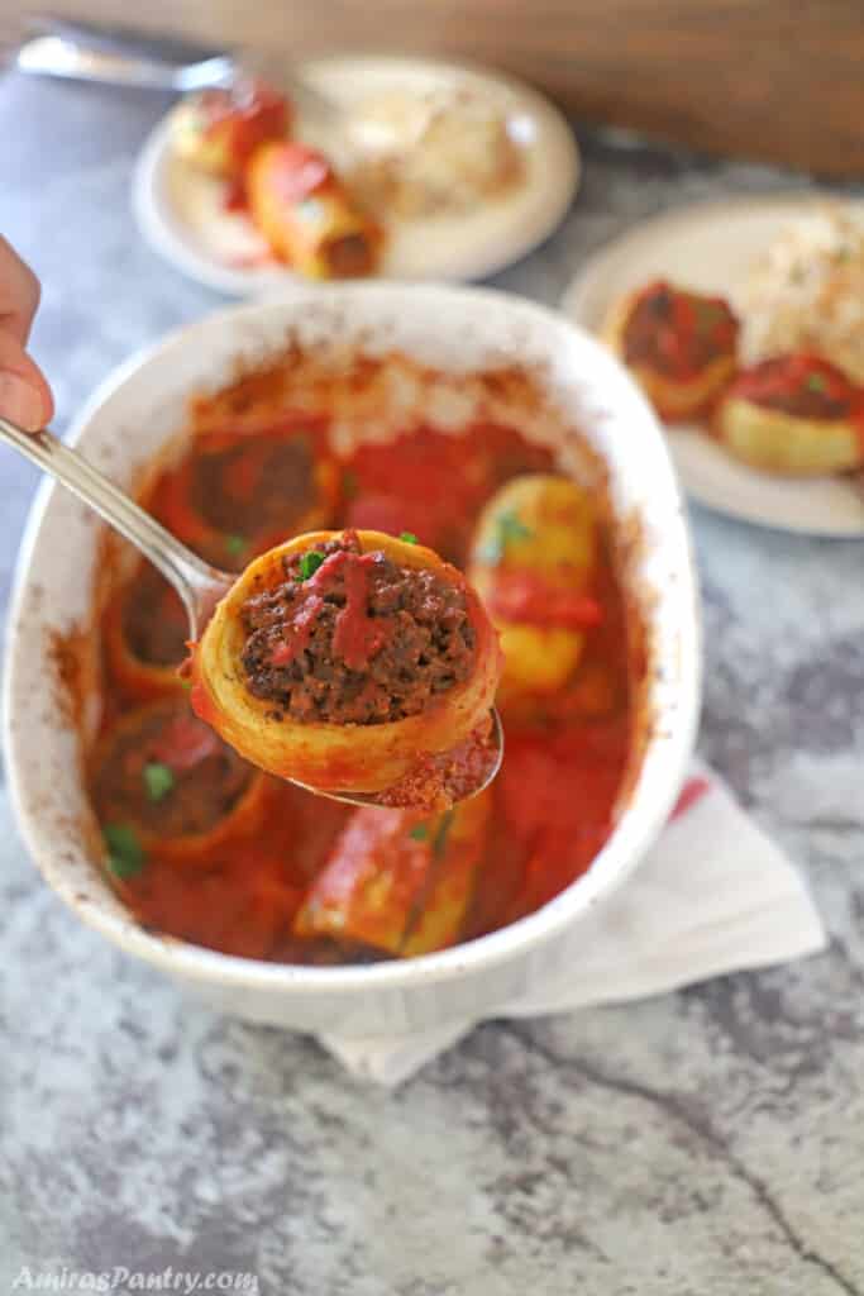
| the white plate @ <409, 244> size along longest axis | 19.9 cm |
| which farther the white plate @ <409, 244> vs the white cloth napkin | the white plate |
